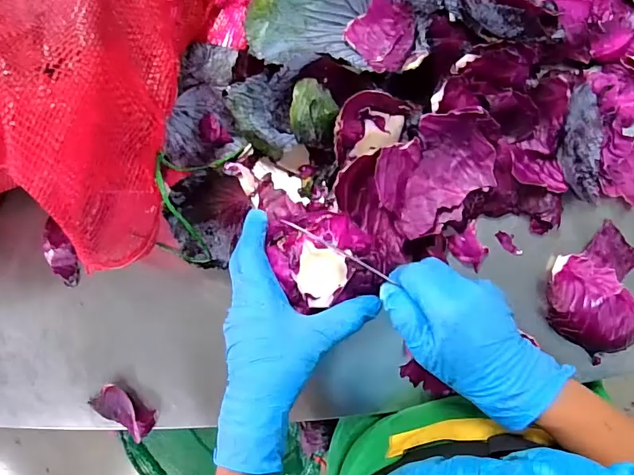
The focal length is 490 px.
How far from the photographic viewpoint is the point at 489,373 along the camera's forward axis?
0.310 m

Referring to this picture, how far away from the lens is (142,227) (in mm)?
413

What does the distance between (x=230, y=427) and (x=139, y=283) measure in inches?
9.52

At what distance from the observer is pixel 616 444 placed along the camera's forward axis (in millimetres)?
282

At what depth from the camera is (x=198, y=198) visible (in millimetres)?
477

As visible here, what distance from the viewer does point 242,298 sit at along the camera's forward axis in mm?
365

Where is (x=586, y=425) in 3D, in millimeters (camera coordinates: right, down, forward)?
(192, 133, 294)

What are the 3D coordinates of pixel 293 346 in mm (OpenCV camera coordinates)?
(-17, 77, 341)

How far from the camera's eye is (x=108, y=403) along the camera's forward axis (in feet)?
1.682

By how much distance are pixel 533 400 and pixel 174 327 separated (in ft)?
1.189

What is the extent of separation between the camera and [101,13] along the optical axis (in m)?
0.340

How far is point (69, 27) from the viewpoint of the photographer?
0.330 meters

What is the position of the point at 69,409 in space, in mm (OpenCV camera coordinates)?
(-317, 206, 533)

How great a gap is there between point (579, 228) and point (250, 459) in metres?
0.357

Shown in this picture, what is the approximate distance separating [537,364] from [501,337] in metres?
0.037

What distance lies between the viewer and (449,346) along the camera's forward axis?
1.024 feet
